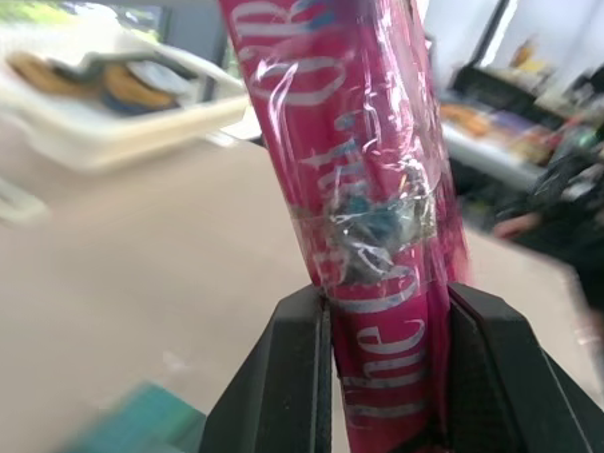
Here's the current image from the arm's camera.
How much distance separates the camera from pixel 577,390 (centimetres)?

Looks like 6.4 centimetres.

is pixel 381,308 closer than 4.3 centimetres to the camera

No

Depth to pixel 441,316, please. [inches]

3.3 inches or so.

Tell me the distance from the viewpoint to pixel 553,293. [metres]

Maybe 0.673 metres.

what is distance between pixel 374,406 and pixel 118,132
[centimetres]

Close to 45.6 centimetres.

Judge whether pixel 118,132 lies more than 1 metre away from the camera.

No

